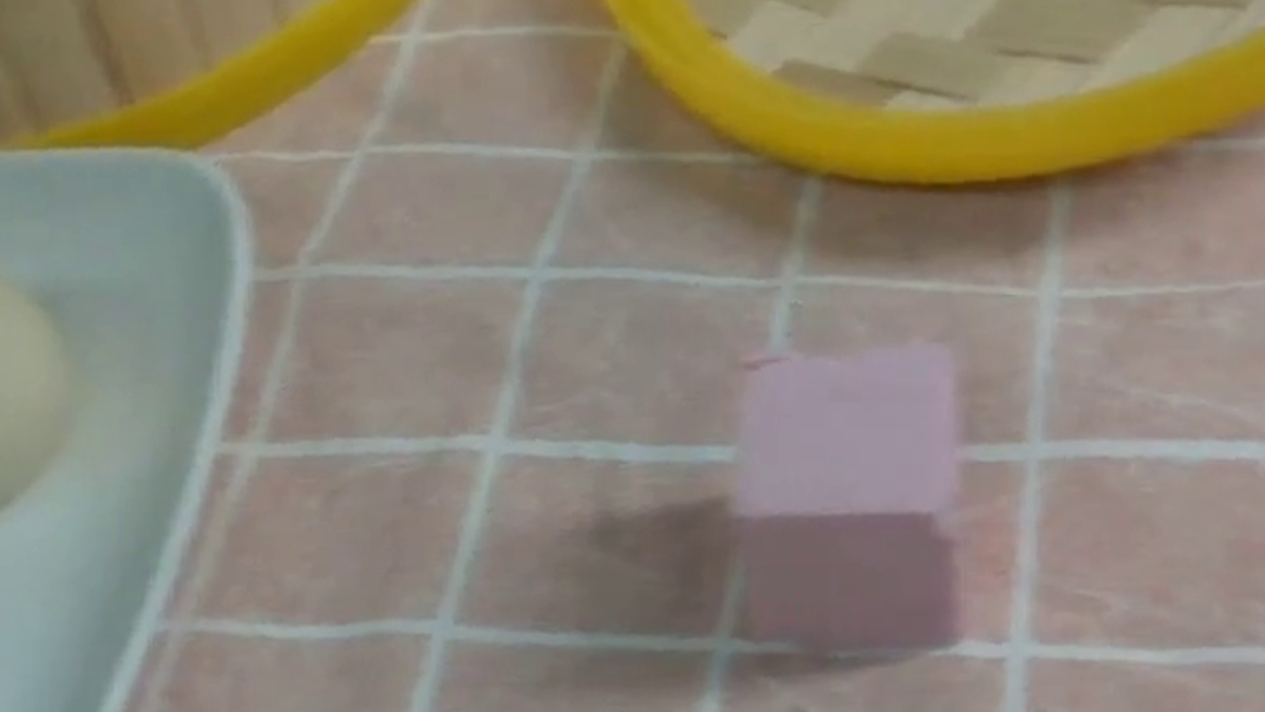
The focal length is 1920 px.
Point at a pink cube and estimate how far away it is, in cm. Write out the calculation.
Pixel: (846, 418)
Edge pixels: (846, 357), (846, 649)
Size in pixels = 649 - 357 = 292 px
Physical size ~ 4.6 cm
Depth = focal length * physical size / size in pixels = 1920 * 4.6 / 292 = 30.2 cm
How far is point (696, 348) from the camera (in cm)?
35.4
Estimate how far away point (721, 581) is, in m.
0.322
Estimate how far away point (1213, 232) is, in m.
0.351
